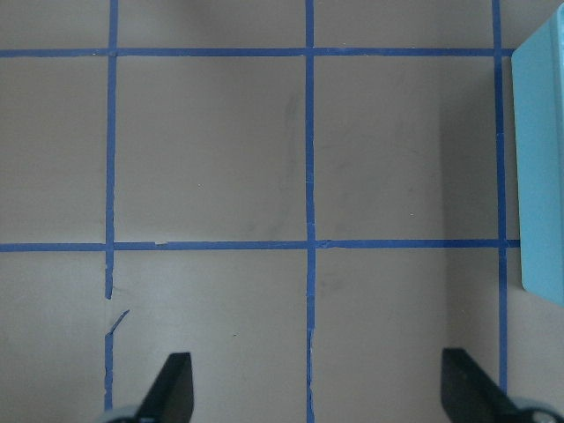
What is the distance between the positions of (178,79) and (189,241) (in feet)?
0.66

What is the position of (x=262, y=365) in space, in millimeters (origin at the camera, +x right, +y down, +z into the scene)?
(-27, 188, 502)

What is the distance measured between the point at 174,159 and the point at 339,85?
22.4 centimetres

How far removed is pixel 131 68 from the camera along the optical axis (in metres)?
0.51

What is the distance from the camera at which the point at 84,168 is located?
1.653 feet

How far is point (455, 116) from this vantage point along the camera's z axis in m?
0.51

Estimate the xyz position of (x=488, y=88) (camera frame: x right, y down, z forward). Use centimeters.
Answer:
(25.7, -15.5, 51.4)

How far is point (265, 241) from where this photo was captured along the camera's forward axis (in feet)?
1.66

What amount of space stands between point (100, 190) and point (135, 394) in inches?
9.94

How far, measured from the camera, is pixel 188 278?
503 millimetres

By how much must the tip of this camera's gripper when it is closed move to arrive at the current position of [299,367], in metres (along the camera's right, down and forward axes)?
(0.007, 0.134, 0.342)

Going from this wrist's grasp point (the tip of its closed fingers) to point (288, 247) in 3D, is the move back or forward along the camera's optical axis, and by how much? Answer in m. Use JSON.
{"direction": "forward", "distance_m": 0.345}

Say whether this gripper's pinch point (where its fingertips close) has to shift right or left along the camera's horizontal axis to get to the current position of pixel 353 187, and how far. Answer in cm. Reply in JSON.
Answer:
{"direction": "right", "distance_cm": 7.5}

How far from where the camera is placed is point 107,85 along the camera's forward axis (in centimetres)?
50.6

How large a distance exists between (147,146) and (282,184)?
0.17 meters

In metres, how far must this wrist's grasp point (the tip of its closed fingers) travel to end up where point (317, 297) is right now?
0.35

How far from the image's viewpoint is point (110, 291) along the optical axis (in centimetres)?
50.1

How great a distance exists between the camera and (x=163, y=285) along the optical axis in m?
0.50

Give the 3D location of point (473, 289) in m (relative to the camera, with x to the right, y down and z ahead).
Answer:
(0.235, 0.097, 0.508)

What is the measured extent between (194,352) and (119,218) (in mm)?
189

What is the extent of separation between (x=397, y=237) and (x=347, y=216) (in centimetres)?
6.8

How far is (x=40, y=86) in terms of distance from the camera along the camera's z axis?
1.657 ft
